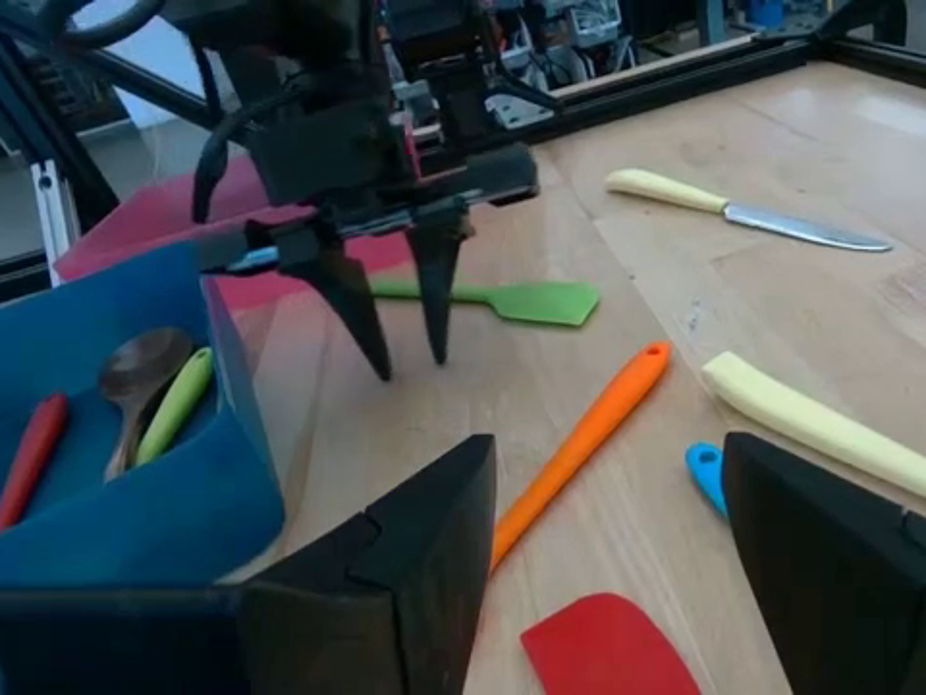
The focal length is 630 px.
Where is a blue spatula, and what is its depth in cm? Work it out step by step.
Pixel: (703, 473)
Edge pixels: (702, 440), (708, 502)
Size in pixels = √((708 − 702)² + (502 − 440)²) = 62 px
Real size ≈ 2.5 cm
Distance = focal length × real size / size in pixels = 630 × 2.5 / 62 = 25.4 cm
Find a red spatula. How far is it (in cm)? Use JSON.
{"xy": [600, 647], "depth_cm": 19.2}
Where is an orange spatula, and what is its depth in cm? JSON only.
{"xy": [583, 435], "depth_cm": 26.3}
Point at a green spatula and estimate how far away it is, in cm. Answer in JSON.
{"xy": [504, 302], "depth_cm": 37.6}
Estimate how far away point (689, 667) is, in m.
0.183
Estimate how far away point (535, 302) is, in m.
0.369
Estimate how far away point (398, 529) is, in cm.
6.9
